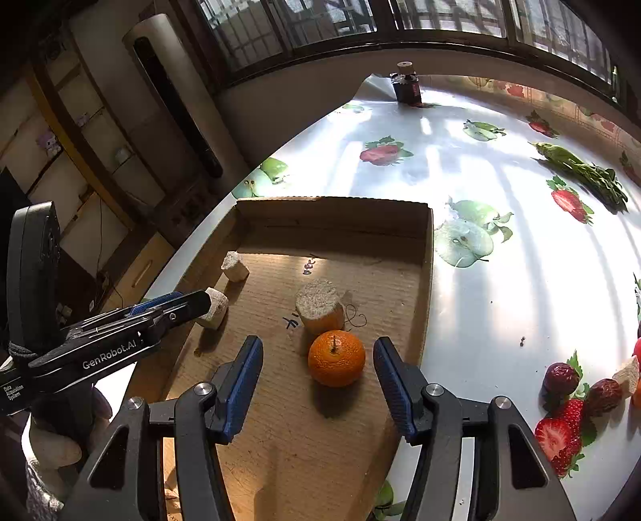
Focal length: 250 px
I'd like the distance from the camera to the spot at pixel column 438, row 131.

0.297 m.

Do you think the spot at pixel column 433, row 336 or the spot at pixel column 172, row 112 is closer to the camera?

The spot at pixel column 433, row 336.

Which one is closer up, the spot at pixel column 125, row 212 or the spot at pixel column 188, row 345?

The spot at pixel column 188, row 345.

